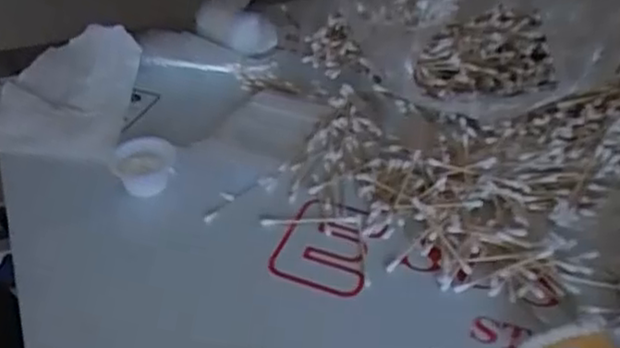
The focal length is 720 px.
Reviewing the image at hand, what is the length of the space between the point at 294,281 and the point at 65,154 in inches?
9.39

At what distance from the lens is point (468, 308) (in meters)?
0.496

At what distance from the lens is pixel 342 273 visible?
519 millimetres

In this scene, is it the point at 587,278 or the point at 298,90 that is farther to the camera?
the point at 298,90

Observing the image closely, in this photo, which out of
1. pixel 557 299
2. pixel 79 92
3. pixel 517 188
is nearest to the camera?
pixel 557 299

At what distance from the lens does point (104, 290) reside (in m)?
0.537

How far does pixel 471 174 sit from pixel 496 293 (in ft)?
0.359

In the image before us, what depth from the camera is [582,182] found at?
0.563 m

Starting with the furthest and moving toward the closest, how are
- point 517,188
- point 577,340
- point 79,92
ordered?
point 79,92 → point 517,188 → point 577,340

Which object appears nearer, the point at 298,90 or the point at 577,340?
the point at 577,340

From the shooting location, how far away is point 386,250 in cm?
52.9

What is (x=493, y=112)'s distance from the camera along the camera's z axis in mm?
616

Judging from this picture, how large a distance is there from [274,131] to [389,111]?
0.358 ft

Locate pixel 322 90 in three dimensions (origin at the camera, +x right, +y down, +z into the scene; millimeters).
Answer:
(10, -79, 684)

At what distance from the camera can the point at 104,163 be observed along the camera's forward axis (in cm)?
59.1

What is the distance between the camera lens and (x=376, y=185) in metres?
0.584

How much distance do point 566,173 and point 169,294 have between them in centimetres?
31.8

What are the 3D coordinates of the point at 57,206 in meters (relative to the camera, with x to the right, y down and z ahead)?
(-0.210, 0.027, 0.582)

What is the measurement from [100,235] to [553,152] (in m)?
0.364

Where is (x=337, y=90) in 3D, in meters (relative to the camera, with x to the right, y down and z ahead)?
(0.025, -0.079, 0.675)

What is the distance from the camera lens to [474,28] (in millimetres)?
691

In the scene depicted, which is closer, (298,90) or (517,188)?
(517,188)

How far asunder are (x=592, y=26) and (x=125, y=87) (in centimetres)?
44.4
